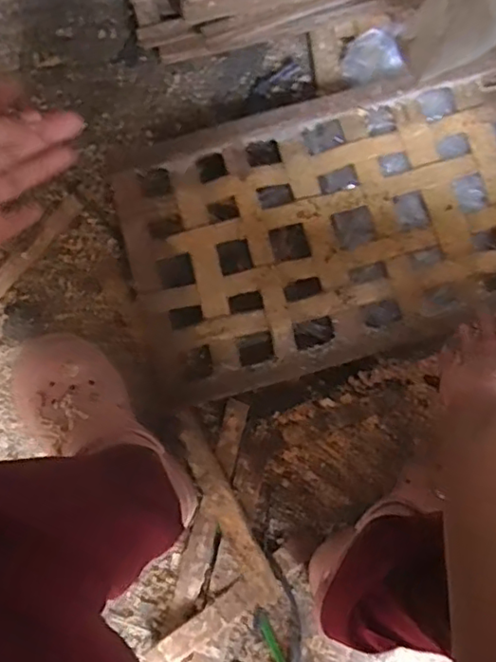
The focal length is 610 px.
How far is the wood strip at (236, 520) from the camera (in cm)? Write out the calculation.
Edge pixels: (177, 415), (273, 605)
Real size ~ 24.1 cm
Size in pixels = sqrt((273 - 177)**2 + (605 - 415)**2) = 213 px
Depth = focal length * real size / size in pixels = 610 * 24.1 / 213 = 69.0 cm
